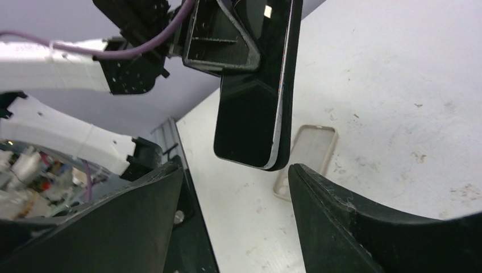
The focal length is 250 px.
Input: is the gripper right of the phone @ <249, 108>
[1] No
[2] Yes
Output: 1
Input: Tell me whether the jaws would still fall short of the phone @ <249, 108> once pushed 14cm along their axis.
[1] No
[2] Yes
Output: 1
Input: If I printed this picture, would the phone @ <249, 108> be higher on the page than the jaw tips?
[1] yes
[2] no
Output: 1
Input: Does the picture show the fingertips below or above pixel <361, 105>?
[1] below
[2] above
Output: 1
